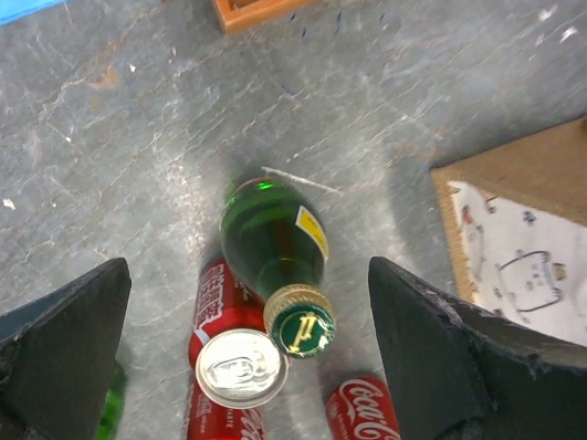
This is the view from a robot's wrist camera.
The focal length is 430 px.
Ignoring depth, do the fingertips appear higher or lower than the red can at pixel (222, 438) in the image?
higher
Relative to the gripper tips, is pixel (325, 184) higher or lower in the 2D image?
higher
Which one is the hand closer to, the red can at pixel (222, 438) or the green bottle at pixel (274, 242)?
the green bottle
